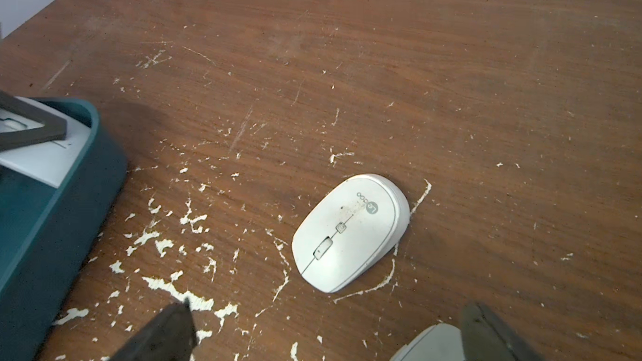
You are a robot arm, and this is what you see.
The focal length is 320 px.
Q: Rotate the picture 270 degrees clockwise. Does the pale mouse seen at x=38, y=158 end up above or below the white mouse seen at x=348, y=232?
A: Below.
Q: As a shutter curtain closes across the frame starting from the left, which is hidden last, the pale mouse seen at x=38, y=158 or the white mouse seen at x=348, y=232?
A: The white mouse.
Q: Would the pale mouse seen at x=38, y=158 have a bigger row number than the white mouse seen at x=348, y=232 in an image array where row 0 is the top?
A: No.
